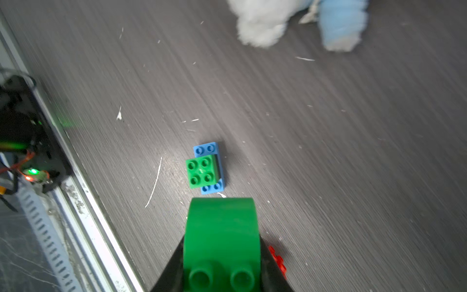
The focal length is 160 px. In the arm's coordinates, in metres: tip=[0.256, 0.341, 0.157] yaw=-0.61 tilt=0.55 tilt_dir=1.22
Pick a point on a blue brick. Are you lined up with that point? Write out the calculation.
Blue brick: pixel (210, 148)
Where the gripper would land: (226, 240)
Offset right in the picture ≈ -0.043 m
Offset up in the picture ≈ 0.058 m
Picture right, in the arm's axes = (cos(yaw), sin(yaw)) = (cos(-0.61), sin(-0.61)) = (0.820, -0.573)
Picture up, in the arm's axes = (-sin(yaw), cos(yaw)) = (0.573, 0.820)
Move = offset right · picture right + offset up · picture up = -0.043 · (0.820, -0.573) + 0.058 · (0.573, 0.820) = (-0.002, 0.072) m
Target = tip + move = (0.256, 0.341) + (-0.002, 0.072) = (0.254, 0.413) m
Length of the move = √((-0.002)² + 0.072²) = 0.072 m
Lined up (within 0.02 m)? 0.072 ≥ 0.02, so no
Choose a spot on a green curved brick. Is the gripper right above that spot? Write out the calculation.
Green curved brick: pixel (221, 245)
Where the gripper would land: (226, 240)
Offset right in the picture ≈ 0.002 m
Offset up in the picture ≈ 0.011 m, ignoring height (the point only appears below the landing spot because of the viewpoint)
Picture right, in the arm's axes = (cos(yaw), sin(yaw)) = (cos(-0.61), sin(-0.61)) = (0.820, -0.573)
Picture up, in the arm's axes = (-sin(yaw), cos(yaw)) = (0.573, 0.820)
Move = offset right · picture right + offset up · picture up = 0.002 · (0.820, -0.573) + 0.011 · (0.573, 0.820) = (0.008, 0.008) m
Target = tip + move = (0.256, 0.341) + (0.008, 0.008) = (0.264, 0.349) m
Length of the move = √(0.008² + 0.008²) = 0.011 m
Lined up (within 0.02 m)? 0.011 < 0.02, so yes
